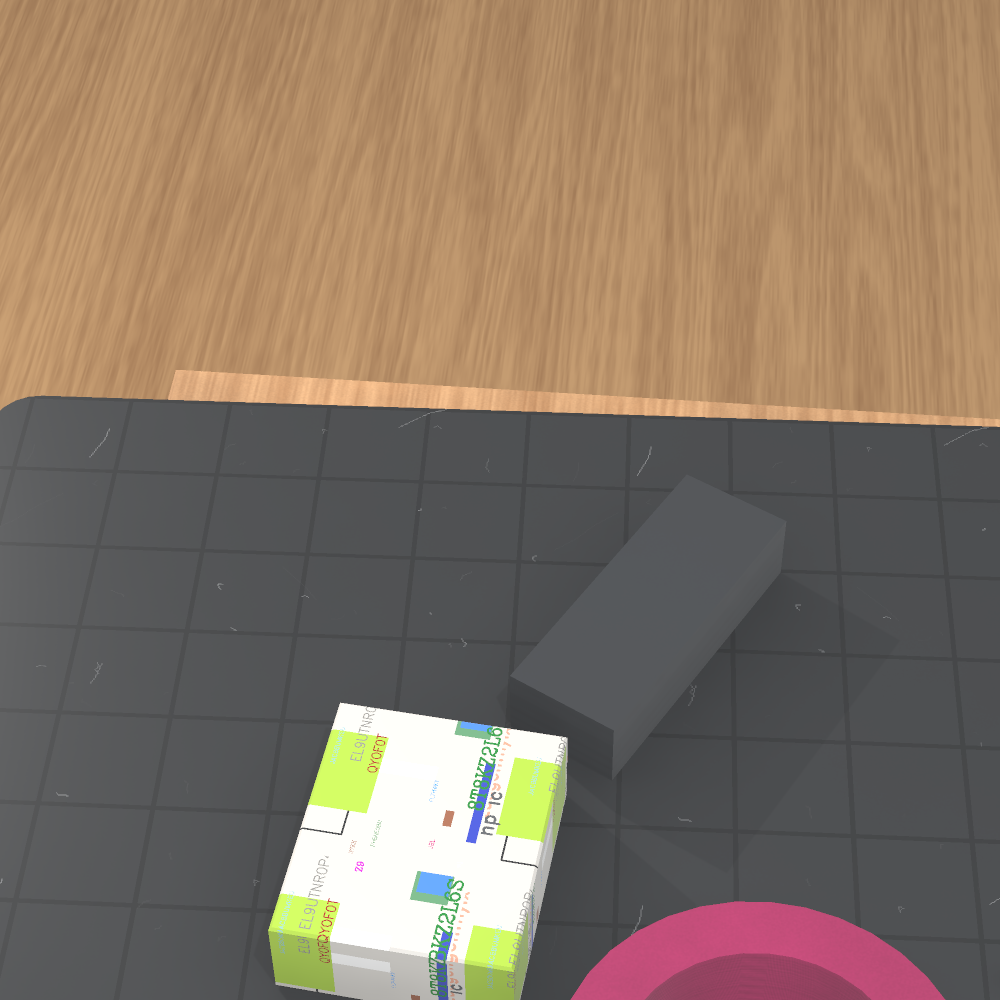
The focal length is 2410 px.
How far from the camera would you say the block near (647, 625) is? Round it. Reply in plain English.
The block near (647, 625) sits 75 cm from the camera.
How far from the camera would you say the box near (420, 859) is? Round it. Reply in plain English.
The box near (420, 859) sits 68 cm from the camera.
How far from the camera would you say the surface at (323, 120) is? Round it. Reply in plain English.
The surface at (323, 120) sits 213 cm from the camera.
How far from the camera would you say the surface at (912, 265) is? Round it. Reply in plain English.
The surface at (912, 265) sits 199 cm from the camera.
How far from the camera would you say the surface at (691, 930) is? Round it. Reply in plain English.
The surface at (691, 930) sits 64 cm from the camera.
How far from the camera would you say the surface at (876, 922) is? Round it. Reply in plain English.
The surface at (876, 922) sits 70 cm from the camera.
